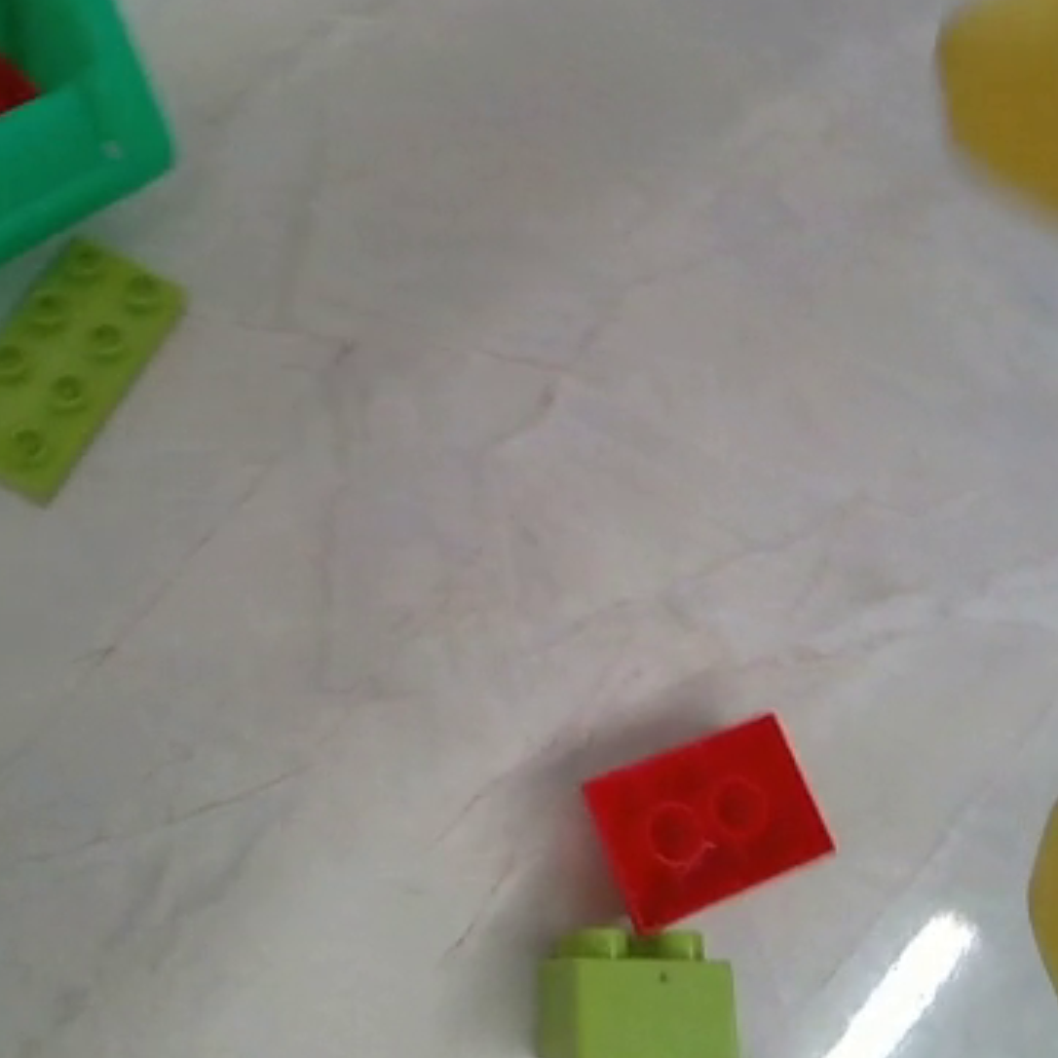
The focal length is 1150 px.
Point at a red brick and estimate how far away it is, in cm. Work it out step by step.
Location: (708, 816)
Edges: (675, 749), (738, 894)
Apparent size = sqrt((738 - 675)**2 + (894 - 749)**2) = 158 px
Actual size ~ 3.1 cm
Depth = focal length * actual size / apparent size = 1150 * 3.1 / 158 = 22.6 cm
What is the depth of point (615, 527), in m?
0.291
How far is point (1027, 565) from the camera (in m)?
0.308
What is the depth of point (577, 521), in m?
0.289
